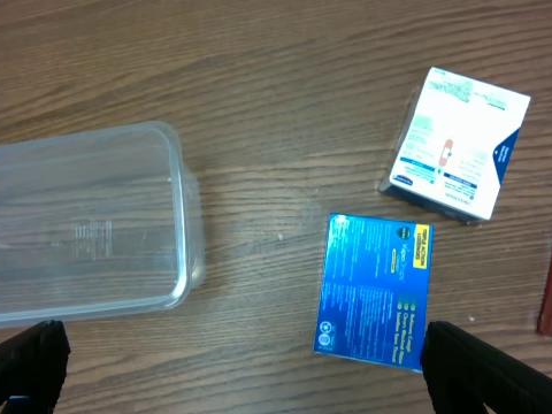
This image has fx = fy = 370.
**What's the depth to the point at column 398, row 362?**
29.1 centimeters

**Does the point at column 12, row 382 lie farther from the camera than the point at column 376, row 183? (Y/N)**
N

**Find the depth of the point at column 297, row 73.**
36.9 centimeters

